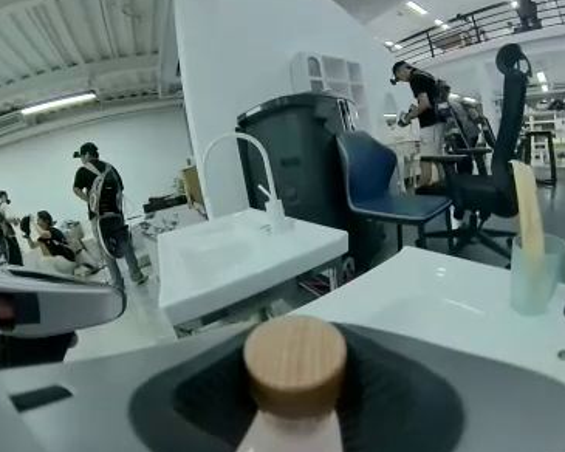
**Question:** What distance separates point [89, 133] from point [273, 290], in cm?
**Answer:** roughly 416.0 centimeters

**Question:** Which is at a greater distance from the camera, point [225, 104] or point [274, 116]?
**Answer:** point [225, 104]

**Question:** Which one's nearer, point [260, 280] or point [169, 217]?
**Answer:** point [260, 280]

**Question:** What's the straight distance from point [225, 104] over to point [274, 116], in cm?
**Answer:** roughly 39.1 centimeters

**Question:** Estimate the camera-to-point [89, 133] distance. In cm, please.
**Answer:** roughly 293.9 centimeters

